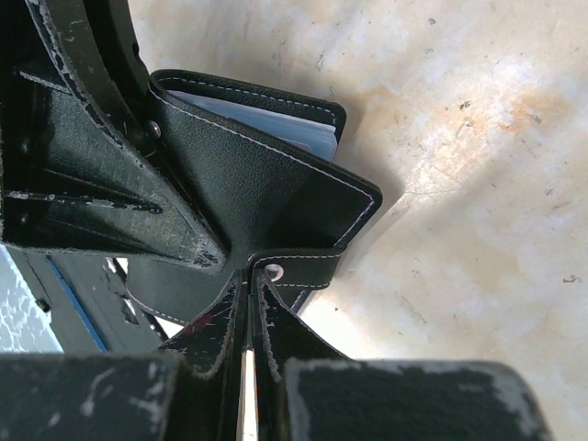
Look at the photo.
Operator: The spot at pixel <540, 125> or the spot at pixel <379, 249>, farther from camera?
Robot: The spot at pixel <379, 249>.
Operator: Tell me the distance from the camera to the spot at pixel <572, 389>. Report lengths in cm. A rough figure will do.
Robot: 13 cm.
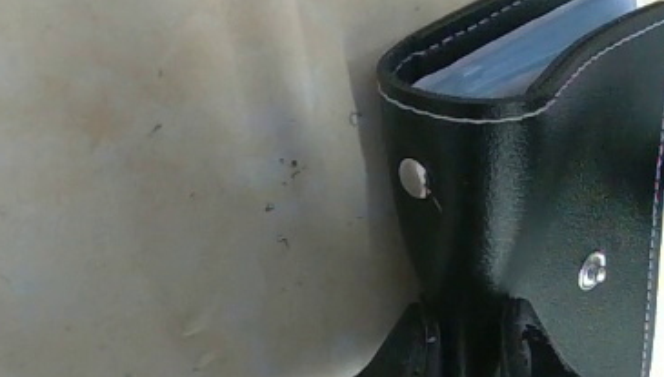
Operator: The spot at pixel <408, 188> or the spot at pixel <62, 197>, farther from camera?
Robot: The spot at pixel <408, 188>.
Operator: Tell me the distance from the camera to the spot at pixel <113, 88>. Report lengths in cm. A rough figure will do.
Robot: 10 cm.
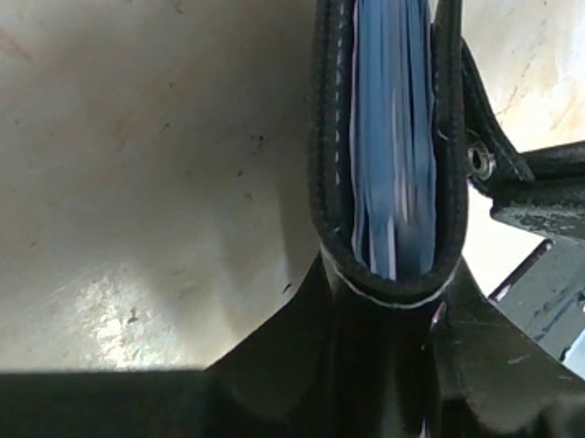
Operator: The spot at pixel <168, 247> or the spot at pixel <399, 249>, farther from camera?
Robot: The spot at pixel <168, 247>.
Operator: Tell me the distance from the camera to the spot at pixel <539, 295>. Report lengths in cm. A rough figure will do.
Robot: 32 cm.
